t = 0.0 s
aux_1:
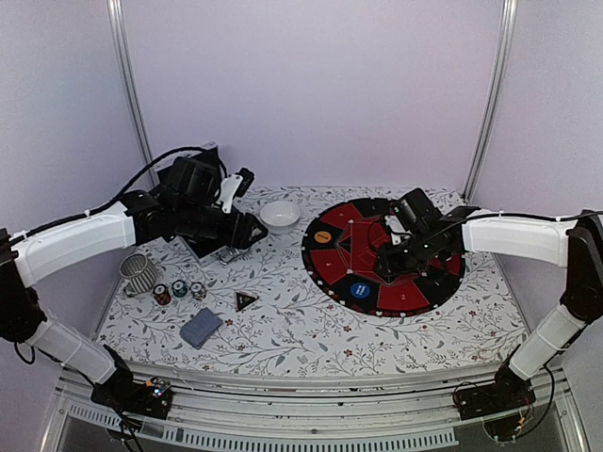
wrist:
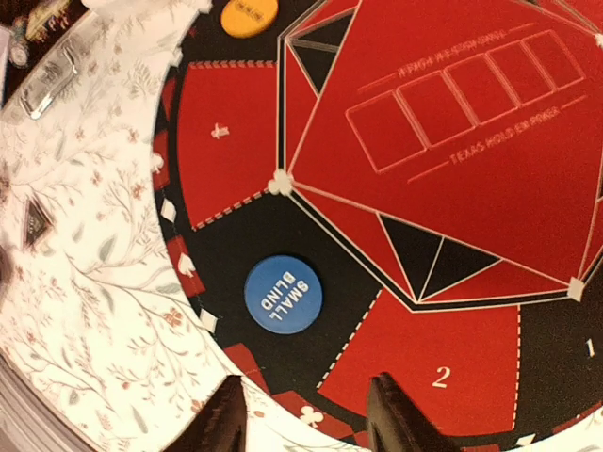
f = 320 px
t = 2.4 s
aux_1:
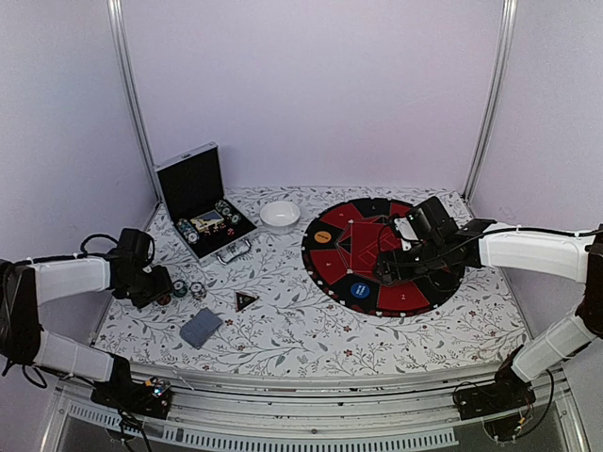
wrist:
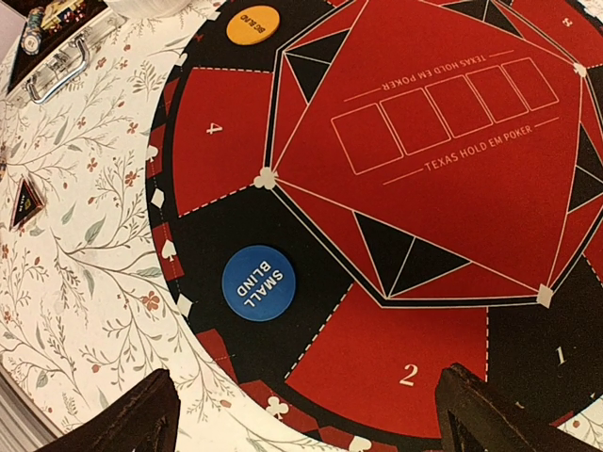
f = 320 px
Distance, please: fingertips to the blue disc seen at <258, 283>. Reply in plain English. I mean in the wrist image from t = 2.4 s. roughly 11.1 cm
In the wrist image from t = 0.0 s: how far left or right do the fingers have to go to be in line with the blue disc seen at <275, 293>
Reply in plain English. Roughly 1.8 cm left for the blue disc seen at <275, 293>.
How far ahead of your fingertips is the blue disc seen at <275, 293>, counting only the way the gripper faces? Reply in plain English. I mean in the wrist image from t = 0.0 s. 9.5 cm forward.
